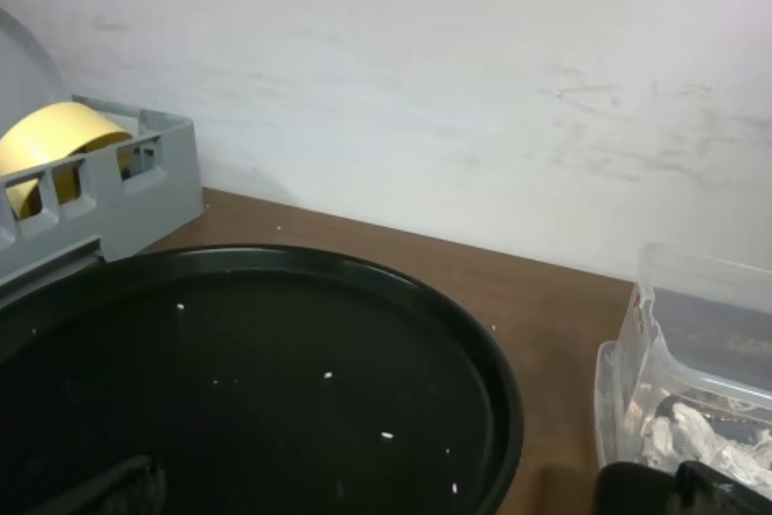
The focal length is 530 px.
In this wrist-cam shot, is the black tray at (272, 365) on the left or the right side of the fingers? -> Hmm, left.
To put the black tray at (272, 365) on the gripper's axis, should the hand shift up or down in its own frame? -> Move down.
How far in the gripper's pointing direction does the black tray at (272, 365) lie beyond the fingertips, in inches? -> I'd say 10.0in.
